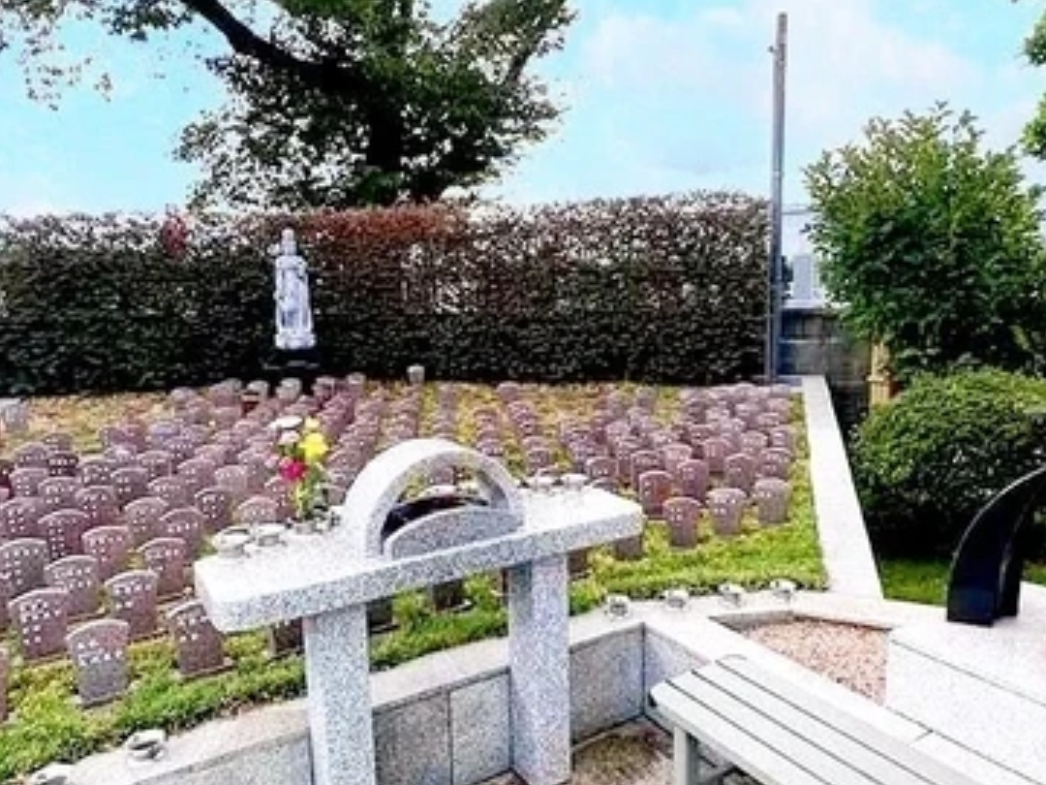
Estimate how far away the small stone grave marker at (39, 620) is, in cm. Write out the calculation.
Edges: (39, 587), (39, 662)
True size across the line of sight ≈ 36.6 cm
Size in pixels = 662 − 587 = 75 px
Focal length ≈ 840 px
Depth = focal length × true size ÷ size in pixels = 840 × 36.6 ÷ 75 = 409.9 cm
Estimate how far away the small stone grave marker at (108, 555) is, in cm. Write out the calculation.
Edges: (105, 524), (105, 580)
True size across the line of sight ≈ 33.9 cm
Size in pixels = 580 − 524 = 56 px
Depth = focal length × true size ÷ size in pixels = 840 × 33.9 ÷ 56 = 508.5 cm
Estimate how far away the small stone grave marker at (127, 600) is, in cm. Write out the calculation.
Edges: (134, 569), (134, 640)
True size across the line of sight ≈ 36.8 cm
Size in pixels = 640 − 569 = 71 px
Depth = focal length × true size ÷ size in pixels = 840 × 36.8 ÷ 71 = 435.4 cm
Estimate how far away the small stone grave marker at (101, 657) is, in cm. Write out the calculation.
Edges: (99, 619), (98, 705)
True size across the line of sight ≈ 37.6 cm
Size in pixels = √((99 − 98)² + (705 − 619)²) = 86 px
Depth = focal length × true size ÷ size in pixels = 840 × 37.6 ÷ 86 = 367.3 cm
